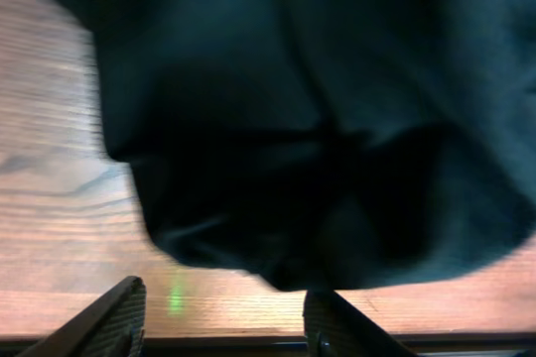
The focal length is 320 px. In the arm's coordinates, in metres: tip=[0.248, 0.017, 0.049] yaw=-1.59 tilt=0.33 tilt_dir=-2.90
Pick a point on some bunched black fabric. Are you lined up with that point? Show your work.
Bunched black fabric: at (335, 139)
Going straight down, the gripper lands at: (214, 166)
Offset right in the image ≈ 0.050 m
Offset up in the image ≈ 0.011 m
Image right, in the arm's axes = (cos(yaw), sin(yaw)) = (cos(-1.59), sin(-1.59)) = (-0.019, -1.000)
Image up, in the arm's axes = (-sin(yaw), cos(yaw)) = (1.000, -0.019)
Move = offset right × image right + offset up × image up = 0.050 × (-0.019, -1.000) + 0.011 × (1.000, -0.019) = (0.010, -0.050) m
New position = tip + move = (0.248, 0.017) + (0.010, -0.050) = (0.258, -0.033) m
Length of the move = √(0.010² + (-0.050)²) = 0.051 m
Lined up (within 0.02 m)? 0.051 ≥ 0.02, so no
